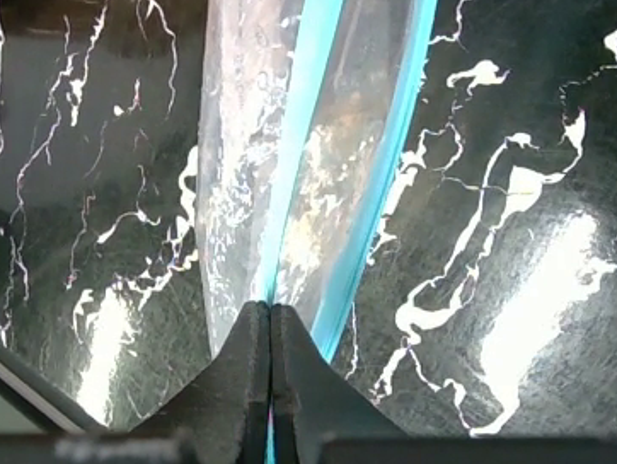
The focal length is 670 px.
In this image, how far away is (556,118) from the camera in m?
0.259

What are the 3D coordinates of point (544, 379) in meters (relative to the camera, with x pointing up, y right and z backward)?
(-0.062, 0.099, -0.285)

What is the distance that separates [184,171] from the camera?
13.51 inches

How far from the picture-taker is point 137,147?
353 millimetres

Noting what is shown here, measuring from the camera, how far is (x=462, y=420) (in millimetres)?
307

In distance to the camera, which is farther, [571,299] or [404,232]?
[404,232]

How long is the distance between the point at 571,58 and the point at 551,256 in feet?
0.253

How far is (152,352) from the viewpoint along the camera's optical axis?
0.384 m

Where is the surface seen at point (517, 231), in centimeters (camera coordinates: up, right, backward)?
(0.0, 8.5, -27.6)

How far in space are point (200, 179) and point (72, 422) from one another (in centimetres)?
20.8

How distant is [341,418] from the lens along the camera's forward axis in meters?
0.084

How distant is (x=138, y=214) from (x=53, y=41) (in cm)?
10.7

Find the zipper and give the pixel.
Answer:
(314, 87)

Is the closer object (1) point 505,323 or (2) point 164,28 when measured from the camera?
(1) point 505,323

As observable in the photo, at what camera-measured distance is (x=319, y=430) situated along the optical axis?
0.259 ft

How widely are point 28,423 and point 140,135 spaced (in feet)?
0.773

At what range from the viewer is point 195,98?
1.081 ft

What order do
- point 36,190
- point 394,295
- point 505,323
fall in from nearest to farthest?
point 505,323
point 394,295
point 36,190
